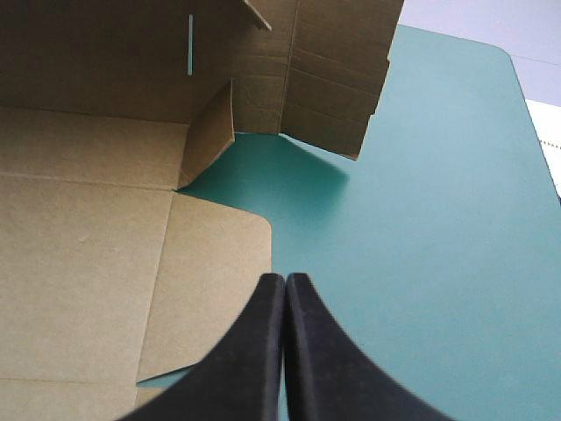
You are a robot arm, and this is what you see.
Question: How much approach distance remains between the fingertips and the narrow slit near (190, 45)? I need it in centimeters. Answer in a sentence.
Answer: Measured along the approach axis, the fingertips are short of the narrow slit near (190, 45) by 28.1 centimeters.

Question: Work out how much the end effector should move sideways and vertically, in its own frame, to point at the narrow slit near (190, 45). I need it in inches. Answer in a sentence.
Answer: To line the gripper up with the narrow slit near (190, 45) in its own frame, it should move 3.0 inches to the left and 2.3 inches up.

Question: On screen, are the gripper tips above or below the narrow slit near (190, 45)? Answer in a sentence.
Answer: The gripper tips appear below the narrow slit near (190, 45) in the 2D image.

